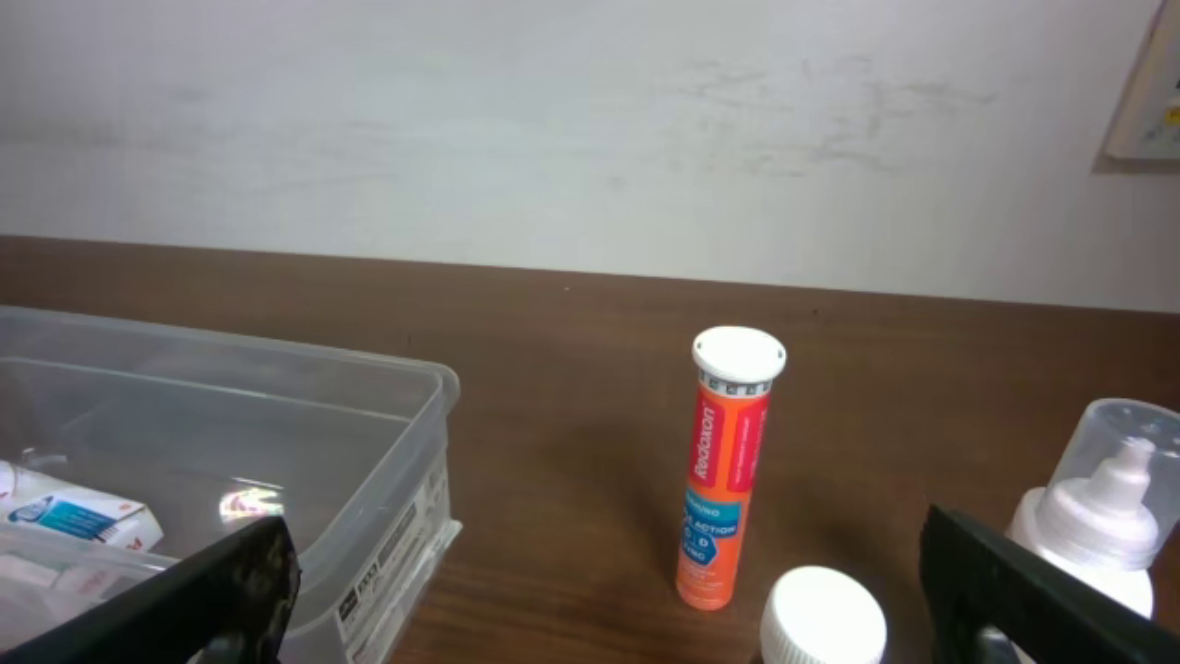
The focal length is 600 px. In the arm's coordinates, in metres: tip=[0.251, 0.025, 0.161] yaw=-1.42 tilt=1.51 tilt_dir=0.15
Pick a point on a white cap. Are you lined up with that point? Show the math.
White cap: at (821, 616)
Going straight down, the gripper lands: below the image
Error right in the image ≈ 0.061 m
Error up in the image ≈ 0.032 m
Image right, in the arm's axes = (cos(yaw), sin(yaw)) = (cos(-1.42), sin(-1.42)) = (0.150, -0.989)
Image up, in the arm's axes = (-sin(yaw), cos(yaw)) = (0.989, 0.150)
Move = error right × image right + error up × image up = 0.061 × (0.150, -0.989) + 0.032 × (0.989, 0.150) = (0.041, -0.056) m
Goal = tip + move = (0.251, 0.025) + (0.041, -0.056) = (0.292, -0.031) m
Length of the move = √(0.041² + (-0.056)²) = 0.069 m
Lined up (within 0.02 m)? 0.069 ≥ 0.02, so no
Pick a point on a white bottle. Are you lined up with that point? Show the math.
White bottle: at (1096, 519)
Going straight down, the gripper lands: below the image
Error right in the image ≈ 0.157 m
Error up in the image ≈ 0.066 m
Image right, in the arm's axes = (cos(yaw), sin(yaw)) = (cos(-1.42), sin(-1.42)) = (0.150, -0.989)
Image up, in the arm's axes = (-sin(yaw), cos(yaw)) = (0.989, 0.150)
Move = error right × image right + error up × image up = 0.157 × (0.150, -0.989) + 0.066 × (0.989, 0.150) = (0.089, -0.145) m
Goal = tip + move = (0.251, 0.025) + (0.089, -0.145) = (0.340, -0.120) m
Length of the move = √(0.089² + (-0.145)²) = 0.170 m
Lined up (within 0.02 m)? 0.170 ≥ 0.02, so no
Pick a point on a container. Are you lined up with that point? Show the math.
Container: at (740, 356)
Going straight down, the gripper lands: below the image
Error right in the image ≈ 0.057 m
Error up in the image ≈ 0.122 m
Image right, in the arm's axes = (cos(yaw), sin(yaw)) = (cos(-1.42), sin(-1.42)) = (0.150, -0.989)
Image up, in the arm's axes = (-sin(yaw), cos(yaw)) = (0.989, 0.150)
Move = error right × image right + error up × image up = 0.057 × (0.150, -0.989) + 0.122 × (0.989, 0.150) = (0.129, -0.038) m
Goal = tip + move = (0.251, 0.025) + (0.129, -0.038) = (0.380, -0.013) m
Length of the move = √(0.129² + (-0.038)²) = 0.134 m
Lined up (within 0.02 m)? 0.134 ≥ 0.02, so no
